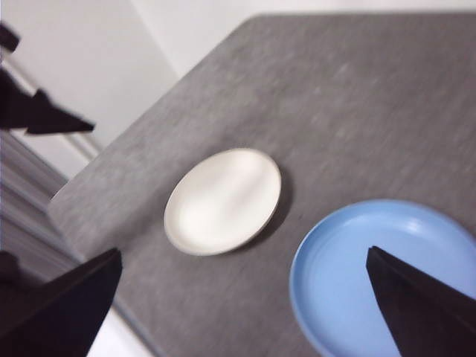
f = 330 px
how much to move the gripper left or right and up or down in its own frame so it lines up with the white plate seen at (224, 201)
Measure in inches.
In the gripper frame, pointing the fingers straight at the white plate seen at (224, 201) calls for a shift of 1.3 inches to the left and 6.4 inches down.
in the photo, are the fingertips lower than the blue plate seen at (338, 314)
No.
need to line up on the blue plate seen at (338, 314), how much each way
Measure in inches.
Move 4.0 inches to the right and 7.9 inches down.
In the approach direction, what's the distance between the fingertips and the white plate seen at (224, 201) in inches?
15.5 inches or so.
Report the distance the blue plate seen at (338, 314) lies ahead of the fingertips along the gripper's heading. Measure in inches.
7.3 inches.
